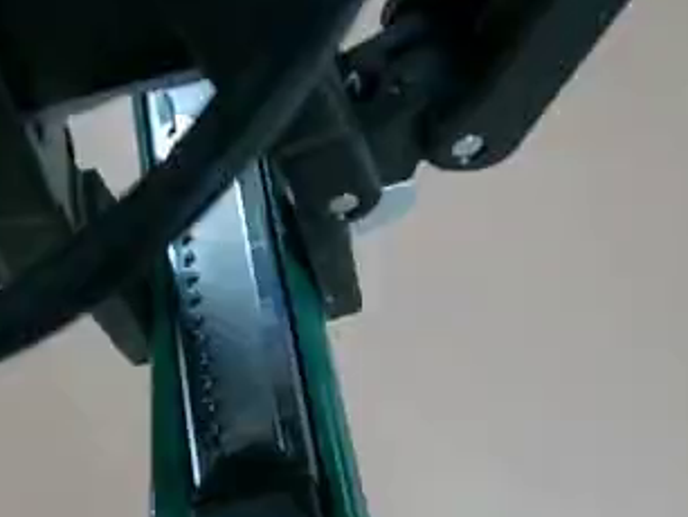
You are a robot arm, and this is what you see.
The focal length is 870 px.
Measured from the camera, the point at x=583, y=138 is 0.598 meters away.
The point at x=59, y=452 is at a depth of 0.531 meters.
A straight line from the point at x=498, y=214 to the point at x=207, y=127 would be 0.512 meters long.
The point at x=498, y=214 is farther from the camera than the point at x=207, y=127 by 0.499 meters.
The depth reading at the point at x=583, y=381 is 0.569 meters.
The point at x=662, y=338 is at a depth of 0.578 meters.
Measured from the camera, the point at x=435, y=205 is 0.581 meters away.
